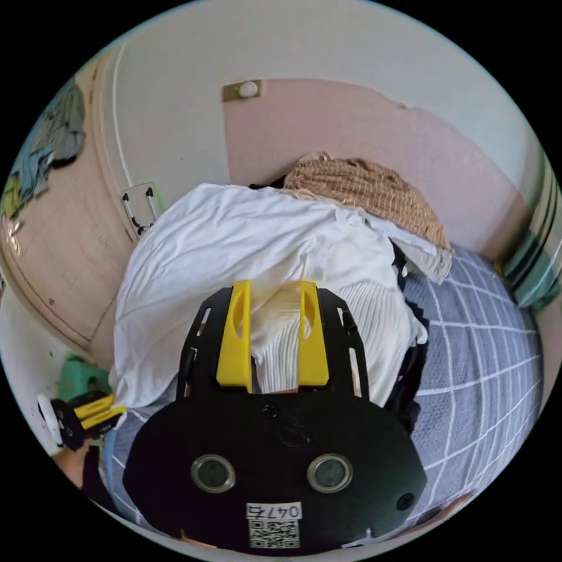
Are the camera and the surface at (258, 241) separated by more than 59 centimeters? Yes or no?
No.

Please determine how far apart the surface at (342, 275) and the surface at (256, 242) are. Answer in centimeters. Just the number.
14.9

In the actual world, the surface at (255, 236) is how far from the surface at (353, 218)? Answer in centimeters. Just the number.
24.3

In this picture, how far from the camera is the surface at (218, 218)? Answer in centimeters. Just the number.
28.2

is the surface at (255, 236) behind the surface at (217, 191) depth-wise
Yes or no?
No.

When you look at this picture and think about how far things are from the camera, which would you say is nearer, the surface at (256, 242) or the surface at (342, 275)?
surface at (342, 275)

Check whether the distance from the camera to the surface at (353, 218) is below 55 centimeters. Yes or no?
Yes.

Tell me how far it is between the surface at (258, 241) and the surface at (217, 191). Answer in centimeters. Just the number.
18.5

